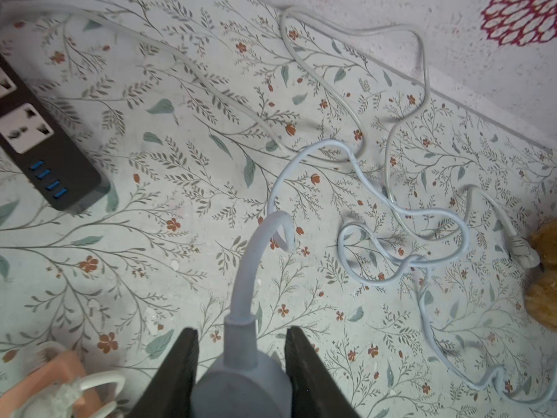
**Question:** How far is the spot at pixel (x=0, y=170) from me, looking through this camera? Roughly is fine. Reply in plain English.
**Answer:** Estimated at 19 centimetres.

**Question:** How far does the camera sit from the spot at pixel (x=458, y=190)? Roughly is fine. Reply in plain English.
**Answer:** It's about 44 centimetres away.

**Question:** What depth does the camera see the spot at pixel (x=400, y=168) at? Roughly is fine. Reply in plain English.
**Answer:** That's 40 centimetres.

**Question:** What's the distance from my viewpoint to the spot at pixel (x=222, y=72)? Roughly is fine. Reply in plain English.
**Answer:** It's 30 centimetres away.

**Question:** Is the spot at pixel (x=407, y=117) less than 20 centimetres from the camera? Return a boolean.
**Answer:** False

